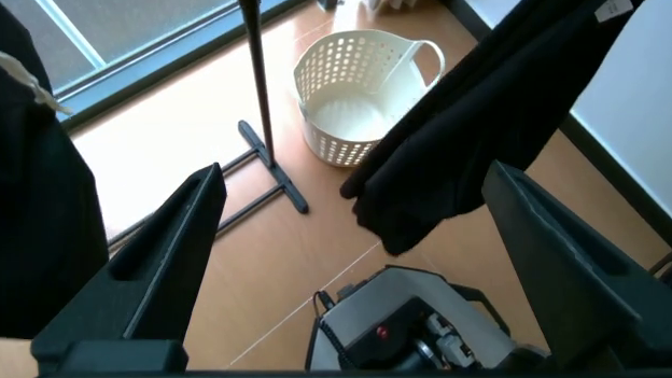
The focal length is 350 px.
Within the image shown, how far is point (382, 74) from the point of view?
1.17m

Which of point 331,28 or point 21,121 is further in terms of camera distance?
point 331,28

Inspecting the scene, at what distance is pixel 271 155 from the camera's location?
1.13 meters

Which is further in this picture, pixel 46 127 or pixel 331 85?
pixel 331 85

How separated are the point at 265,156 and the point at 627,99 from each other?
1254 mm

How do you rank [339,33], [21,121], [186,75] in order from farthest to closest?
[186,75]
[339,33]
[21,121]

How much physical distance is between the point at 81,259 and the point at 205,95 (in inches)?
36.83

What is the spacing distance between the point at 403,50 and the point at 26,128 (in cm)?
91.7

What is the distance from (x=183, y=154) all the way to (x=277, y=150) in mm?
324

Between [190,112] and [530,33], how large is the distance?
113.1 centimetres

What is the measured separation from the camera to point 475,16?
4.702ft

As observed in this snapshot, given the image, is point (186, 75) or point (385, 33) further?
point (186, 75)

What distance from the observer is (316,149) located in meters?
1.17

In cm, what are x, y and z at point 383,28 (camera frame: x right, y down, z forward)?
(19.6, -66.0, 143.6)

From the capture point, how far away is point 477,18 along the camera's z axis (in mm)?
1432

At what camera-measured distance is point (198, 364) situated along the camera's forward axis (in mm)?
1046

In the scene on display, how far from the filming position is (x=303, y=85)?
111.1 centimetres

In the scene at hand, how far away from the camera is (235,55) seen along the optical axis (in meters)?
1.33

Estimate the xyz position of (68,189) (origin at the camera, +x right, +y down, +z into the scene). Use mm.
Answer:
(-342, 0, 437)

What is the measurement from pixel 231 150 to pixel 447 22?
1.05 meters

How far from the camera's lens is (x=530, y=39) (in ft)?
1.36

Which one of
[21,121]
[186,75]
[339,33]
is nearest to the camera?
[21,121]

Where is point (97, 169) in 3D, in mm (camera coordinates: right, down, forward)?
(-808, -66, 1162)
